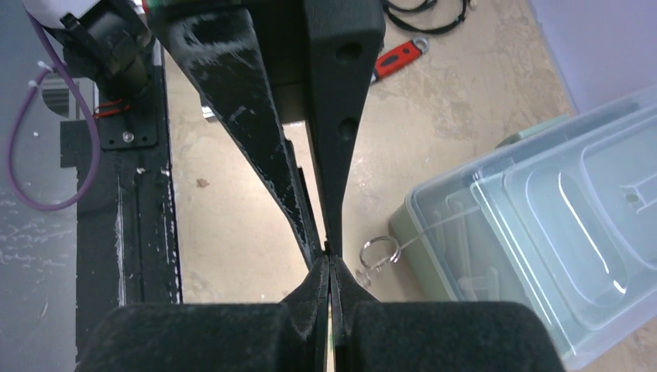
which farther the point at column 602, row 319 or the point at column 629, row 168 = the point at column 629, row 168
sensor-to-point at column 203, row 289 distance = 423 mm
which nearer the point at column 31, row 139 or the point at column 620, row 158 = the point at column 620, row 158
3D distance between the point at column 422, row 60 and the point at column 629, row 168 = 363 mm
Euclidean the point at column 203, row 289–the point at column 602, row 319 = 415 mm
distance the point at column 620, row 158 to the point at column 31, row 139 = 687 mm
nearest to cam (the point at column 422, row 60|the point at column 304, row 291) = the point at column 304, row 291
